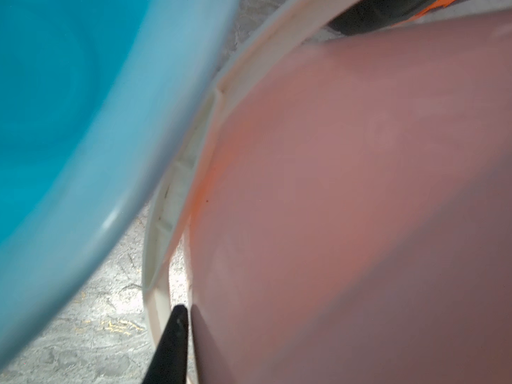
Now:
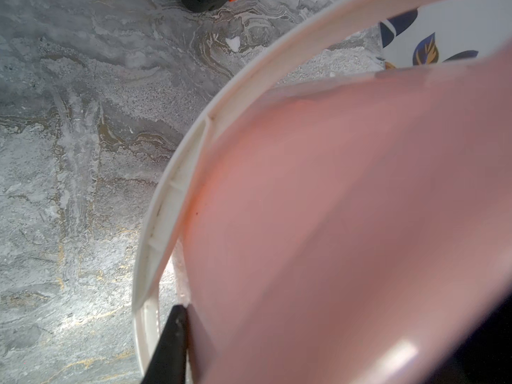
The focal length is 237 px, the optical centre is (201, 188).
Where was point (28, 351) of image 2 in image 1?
[115, 380]
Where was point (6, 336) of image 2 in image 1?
[97, 362]
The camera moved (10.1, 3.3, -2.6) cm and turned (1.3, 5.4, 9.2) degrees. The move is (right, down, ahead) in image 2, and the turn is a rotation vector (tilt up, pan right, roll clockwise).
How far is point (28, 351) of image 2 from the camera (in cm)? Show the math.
Same point in image 1: (115, 380)
Lens distortion: small, but non-square pixels can throw off triangulation
Depth ≈ 23.7 cm
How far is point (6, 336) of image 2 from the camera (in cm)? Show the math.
Same point in image 1: (97, 362)
Lens distortion: small, but non-square pixels can throw off triangulation
Depth ≈ 23.0 cm
